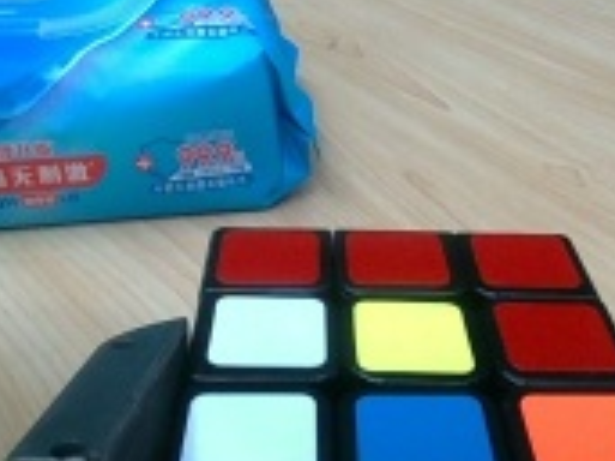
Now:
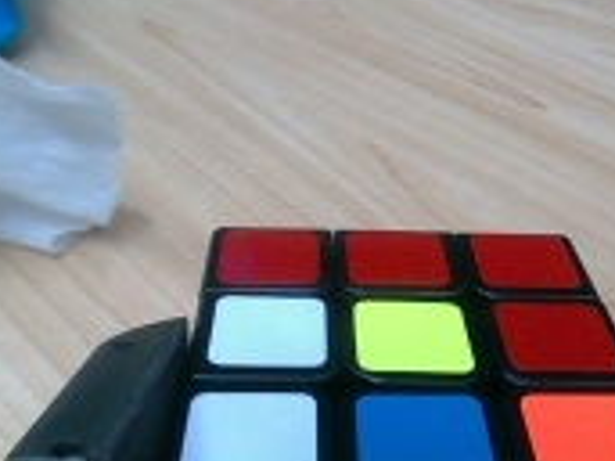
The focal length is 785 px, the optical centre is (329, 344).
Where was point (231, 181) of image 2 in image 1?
hidden
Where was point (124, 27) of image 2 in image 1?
[389, 175]
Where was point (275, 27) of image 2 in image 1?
[523, 189]
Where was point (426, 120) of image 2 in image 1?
out of view
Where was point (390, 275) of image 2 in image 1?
on the gripper
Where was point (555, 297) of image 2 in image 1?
on the gripper
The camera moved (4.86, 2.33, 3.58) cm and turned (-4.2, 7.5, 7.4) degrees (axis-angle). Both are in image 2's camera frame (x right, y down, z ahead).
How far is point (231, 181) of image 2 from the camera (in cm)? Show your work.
Same point in image 1: hidden, so can't triangulate
Depth by eye ~ 22.9 cm
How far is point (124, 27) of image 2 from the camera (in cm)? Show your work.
Same point in image 1: (389, 175)
Lens distortion: small
Without the rotation = (389, 175) rotated by (4.2, -7.5, -7.4) degrees = (260, 114)
Parallax in x = 260 - 124 = 136 px
Pixels from centre = 260 - 329 = -69 px
Depth = (focal length * move right - pixels from centre * move ahead) / parallax = (785 * 4.86 - (-69) * 3.58) / 136 = (3815.1 - (-247.02)) / 136 = 4062.12 / 136 = 29.9 cm
